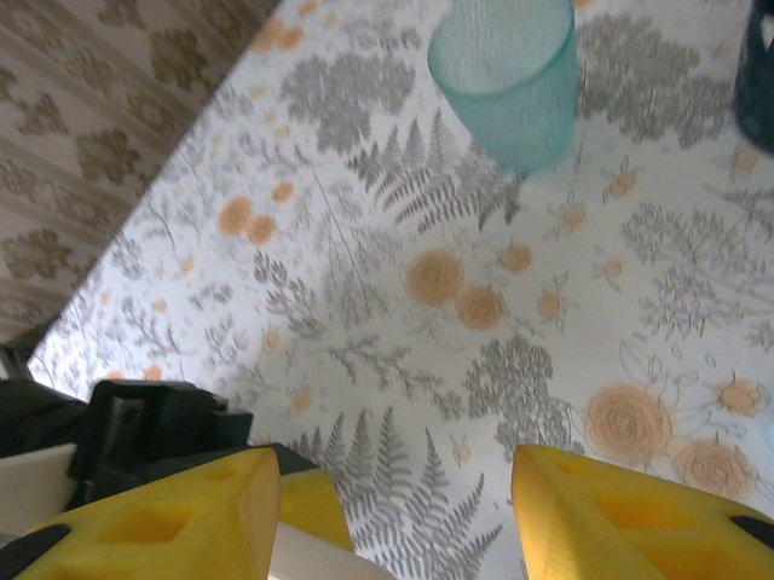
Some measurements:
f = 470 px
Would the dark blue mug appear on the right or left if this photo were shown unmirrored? right
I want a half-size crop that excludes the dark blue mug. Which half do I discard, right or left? right
